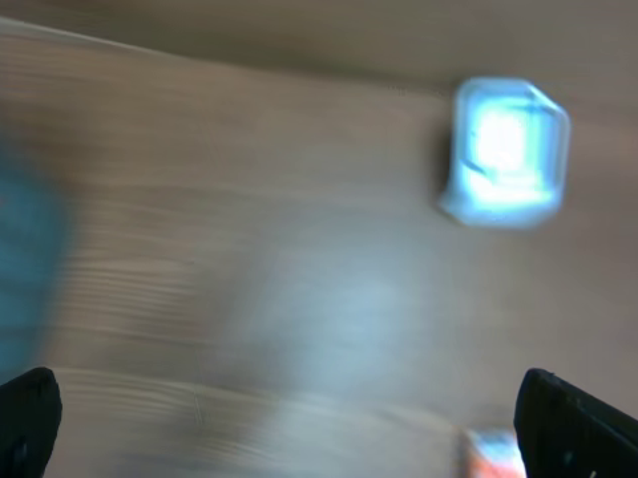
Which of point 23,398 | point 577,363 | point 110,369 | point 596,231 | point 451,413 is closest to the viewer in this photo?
point 23,398

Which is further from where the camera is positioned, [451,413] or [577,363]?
[577,363]

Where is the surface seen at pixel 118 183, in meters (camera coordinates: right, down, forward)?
(-0.228, -0.063, 0.474)

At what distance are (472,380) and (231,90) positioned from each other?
42.9 cm

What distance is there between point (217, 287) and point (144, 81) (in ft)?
0.89

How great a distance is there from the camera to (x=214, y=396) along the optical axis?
431 millimetres

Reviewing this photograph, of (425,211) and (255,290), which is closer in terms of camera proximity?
(255,290)

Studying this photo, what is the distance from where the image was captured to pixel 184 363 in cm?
43.5

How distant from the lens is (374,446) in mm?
440

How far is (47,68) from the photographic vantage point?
49.8 cm

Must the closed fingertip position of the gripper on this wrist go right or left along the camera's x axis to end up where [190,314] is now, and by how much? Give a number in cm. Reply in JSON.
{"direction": "left", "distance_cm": 12.7}

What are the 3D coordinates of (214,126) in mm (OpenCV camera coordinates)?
(-125, -134, 506)

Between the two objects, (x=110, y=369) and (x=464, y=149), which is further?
(x=464, y=149)

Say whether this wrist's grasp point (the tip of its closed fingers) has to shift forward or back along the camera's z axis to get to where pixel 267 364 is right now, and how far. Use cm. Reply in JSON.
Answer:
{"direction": "forward", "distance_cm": 35.2}

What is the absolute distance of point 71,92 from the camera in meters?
0.49

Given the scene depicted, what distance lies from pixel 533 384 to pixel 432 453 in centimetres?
40.9

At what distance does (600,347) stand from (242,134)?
0.47m

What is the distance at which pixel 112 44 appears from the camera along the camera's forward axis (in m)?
0.52

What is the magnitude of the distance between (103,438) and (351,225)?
0.34 metres

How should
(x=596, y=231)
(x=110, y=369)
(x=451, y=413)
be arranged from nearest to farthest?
(x=110, y=369) → (x=451, y=413) → (x=596, y=231)

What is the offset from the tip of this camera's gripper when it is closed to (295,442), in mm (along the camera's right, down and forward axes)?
(-14, 171, 336)

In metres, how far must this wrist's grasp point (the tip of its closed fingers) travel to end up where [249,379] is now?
0.37

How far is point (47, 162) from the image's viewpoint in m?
0.47

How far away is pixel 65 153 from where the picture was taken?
1.559 ft

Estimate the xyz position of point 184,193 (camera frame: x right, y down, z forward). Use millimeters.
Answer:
(-154, -52, 481)

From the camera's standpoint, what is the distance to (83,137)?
0.48 m
